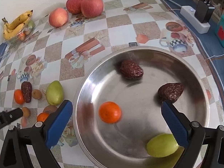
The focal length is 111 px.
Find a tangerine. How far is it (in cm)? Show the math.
Pixel: (109, 112)
Edge pixels: (97, 112), (121, 112)
Apparent size = 121 − 97 = 24 px
True size ≈ 3.8 cm
Depth = focal length × true size / apparent size = 111 × 3.8 / 24 = 17.6 cm
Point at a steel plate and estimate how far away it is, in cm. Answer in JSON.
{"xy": [140, 96], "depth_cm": 19.8}
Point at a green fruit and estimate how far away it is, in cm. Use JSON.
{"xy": [161, 145], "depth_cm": 12.2}
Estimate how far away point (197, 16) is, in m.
0.24
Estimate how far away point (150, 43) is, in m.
0.25
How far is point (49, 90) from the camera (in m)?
0.19
